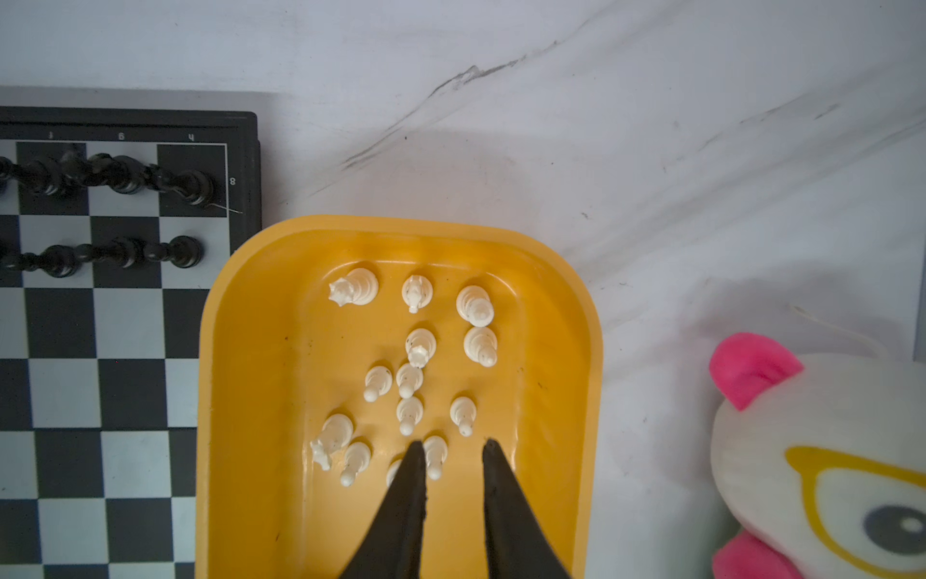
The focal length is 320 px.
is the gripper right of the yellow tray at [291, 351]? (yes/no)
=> yes
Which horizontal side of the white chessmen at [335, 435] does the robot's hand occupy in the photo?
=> right
